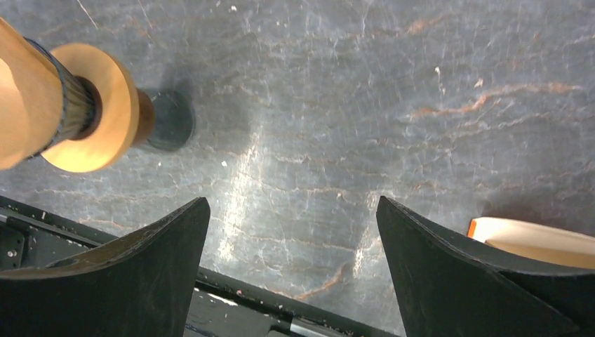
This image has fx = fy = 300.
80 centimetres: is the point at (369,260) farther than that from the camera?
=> No.
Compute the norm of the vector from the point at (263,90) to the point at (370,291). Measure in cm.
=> About 29.0 centimetres apart.
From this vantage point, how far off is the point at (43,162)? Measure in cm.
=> Roughly 46.6 centimetres from the viewpoint.
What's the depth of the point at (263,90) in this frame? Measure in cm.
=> Its depth is about 39.1 centimetres.
